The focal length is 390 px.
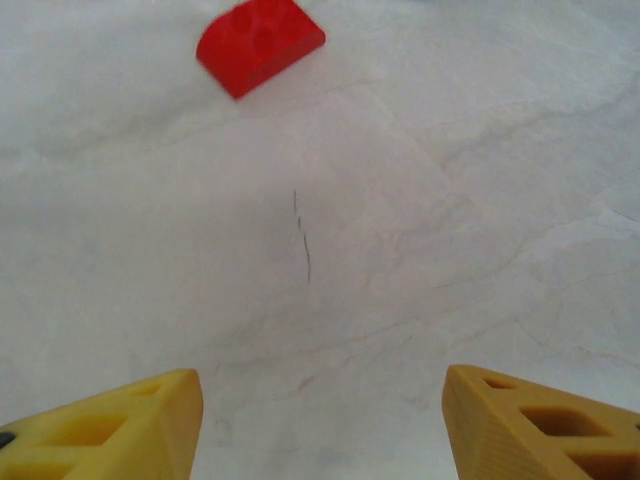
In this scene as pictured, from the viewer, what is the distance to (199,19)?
207 mm

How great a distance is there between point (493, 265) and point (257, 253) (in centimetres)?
11.9

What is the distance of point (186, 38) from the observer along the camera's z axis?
0.663 ft

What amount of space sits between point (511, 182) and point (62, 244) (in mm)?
224

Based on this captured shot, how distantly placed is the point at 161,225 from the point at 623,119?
0.928 feet

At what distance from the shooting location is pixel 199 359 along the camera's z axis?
0.16 meters

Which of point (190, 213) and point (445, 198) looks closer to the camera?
point (190, 213)

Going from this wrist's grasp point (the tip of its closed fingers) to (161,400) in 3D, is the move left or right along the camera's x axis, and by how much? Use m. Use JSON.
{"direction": "left", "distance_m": 0.031}

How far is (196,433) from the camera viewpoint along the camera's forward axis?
9.0 cm

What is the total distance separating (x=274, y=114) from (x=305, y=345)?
0.377 ft

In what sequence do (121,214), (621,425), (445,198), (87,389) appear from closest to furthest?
(621,425)
(87,389)
(121,214)
(445,198)

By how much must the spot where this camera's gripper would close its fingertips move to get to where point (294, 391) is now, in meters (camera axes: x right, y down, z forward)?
(-0.010, 0.028, 0.072)

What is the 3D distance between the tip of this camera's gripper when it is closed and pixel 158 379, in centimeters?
3.7

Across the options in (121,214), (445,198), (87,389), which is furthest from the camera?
(445,198)

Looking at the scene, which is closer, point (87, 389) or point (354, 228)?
point (87, 389)

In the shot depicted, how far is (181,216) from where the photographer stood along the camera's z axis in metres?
0.18

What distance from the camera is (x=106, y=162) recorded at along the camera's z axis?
0.578 ft

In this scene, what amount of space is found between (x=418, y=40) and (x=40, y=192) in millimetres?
215

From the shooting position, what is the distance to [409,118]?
0.706 ft

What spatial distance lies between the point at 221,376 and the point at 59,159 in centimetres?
11.9

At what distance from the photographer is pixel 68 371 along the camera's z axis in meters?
0.15

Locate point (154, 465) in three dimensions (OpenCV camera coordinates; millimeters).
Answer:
(-29, 40, 69)

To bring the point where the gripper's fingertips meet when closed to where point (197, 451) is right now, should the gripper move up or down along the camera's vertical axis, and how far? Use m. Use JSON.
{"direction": "down", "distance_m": 0.047}

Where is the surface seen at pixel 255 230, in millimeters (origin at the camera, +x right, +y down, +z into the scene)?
(-27, -5, 181)

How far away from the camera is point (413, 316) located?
0.18m

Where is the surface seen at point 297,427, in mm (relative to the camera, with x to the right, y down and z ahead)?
(-7, 77, 161)

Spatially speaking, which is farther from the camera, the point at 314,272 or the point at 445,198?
the point at 445,198
